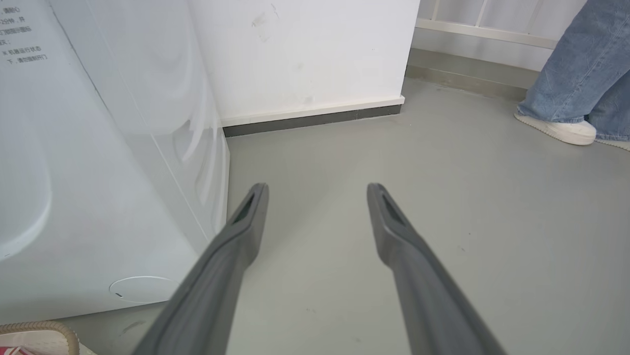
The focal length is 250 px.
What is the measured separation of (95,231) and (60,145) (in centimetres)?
13.9

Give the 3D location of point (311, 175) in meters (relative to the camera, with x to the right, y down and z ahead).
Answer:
(-0.012, -0.007, 0.788)

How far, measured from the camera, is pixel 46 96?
202mm

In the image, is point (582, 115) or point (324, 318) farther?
point (582, 115)

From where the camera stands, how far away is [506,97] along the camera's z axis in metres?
1.132

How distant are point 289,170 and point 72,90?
61.7 centimetres

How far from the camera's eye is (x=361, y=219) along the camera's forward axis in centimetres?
65.9

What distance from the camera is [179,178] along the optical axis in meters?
0.373

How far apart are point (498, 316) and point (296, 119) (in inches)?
31.94

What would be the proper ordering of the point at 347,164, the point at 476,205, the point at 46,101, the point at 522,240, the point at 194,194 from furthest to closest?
1. the point at 347,164
2. the point at 476,205
3. the point at 522,240
4. the point at 194,194
5. the point at 46,101

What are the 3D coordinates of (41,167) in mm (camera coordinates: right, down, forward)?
(-292, -11, 255)

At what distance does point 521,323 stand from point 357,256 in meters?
0.334

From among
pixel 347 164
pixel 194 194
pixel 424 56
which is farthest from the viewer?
pixel 424 56

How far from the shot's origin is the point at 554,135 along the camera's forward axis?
3.048 ft

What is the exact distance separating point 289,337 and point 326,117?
745 mm

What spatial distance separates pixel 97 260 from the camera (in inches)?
14.11

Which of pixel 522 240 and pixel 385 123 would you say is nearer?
pixel 522 240

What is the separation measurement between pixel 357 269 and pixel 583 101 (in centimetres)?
96.1

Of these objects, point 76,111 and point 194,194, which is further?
point 194,194

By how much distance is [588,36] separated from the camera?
2.349 ft

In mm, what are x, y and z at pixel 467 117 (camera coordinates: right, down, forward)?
(617, -245, 1022)

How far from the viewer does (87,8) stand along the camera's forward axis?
0.691ft

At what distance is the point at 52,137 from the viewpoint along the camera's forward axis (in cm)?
22.5
